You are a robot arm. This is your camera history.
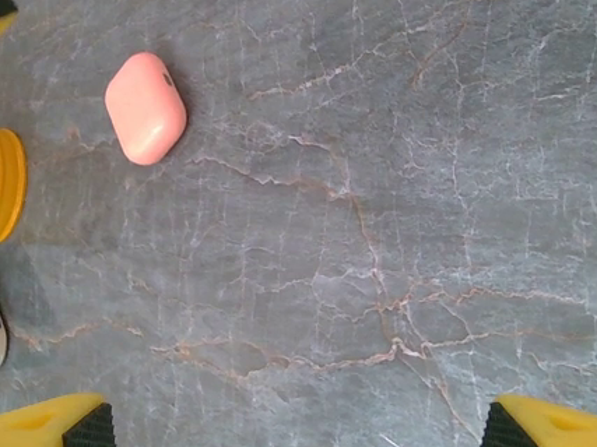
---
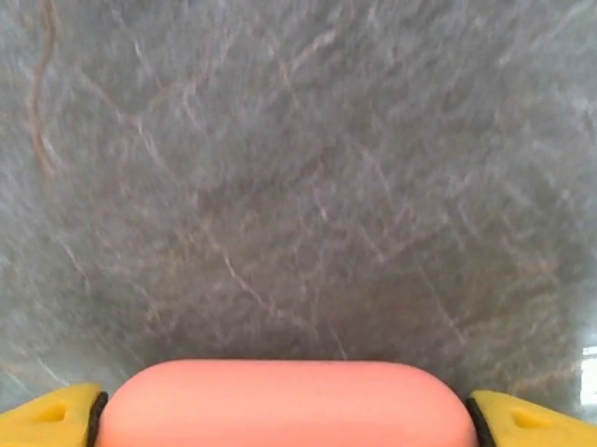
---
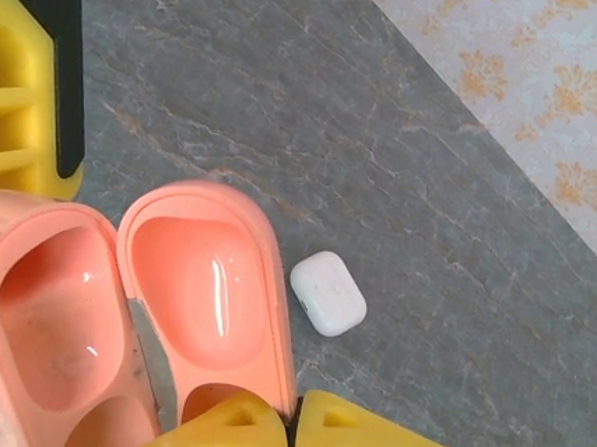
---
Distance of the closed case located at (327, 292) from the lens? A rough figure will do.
39cm
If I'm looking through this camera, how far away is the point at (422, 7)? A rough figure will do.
54cm
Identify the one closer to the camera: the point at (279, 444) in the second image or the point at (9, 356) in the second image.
the point at (279, 444) in the second image
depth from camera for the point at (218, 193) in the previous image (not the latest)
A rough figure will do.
9cm
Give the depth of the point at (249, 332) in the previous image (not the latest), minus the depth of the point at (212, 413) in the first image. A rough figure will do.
-17cm
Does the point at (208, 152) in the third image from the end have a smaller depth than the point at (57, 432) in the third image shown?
no
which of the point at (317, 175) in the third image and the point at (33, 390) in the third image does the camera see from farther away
the point at (317, 175) in the third image
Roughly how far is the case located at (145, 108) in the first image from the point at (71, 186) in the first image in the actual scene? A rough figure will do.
11cm
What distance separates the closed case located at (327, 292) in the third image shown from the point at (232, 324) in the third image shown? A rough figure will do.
32cm
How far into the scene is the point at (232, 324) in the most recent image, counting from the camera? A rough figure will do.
8cm
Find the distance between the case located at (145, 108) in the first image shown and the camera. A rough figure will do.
29cm
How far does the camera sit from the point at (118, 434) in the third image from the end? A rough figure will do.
31cm
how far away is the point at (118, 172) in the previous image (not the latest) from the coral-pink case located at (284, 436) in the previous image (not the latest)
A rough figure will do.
5cm
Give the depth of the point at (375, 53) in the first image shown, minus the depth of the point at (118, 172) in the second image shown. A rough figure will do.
13cm
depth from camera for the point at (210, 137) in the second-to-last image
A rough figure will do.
9cm
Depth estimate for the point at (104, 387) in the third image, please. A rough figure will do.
8cm
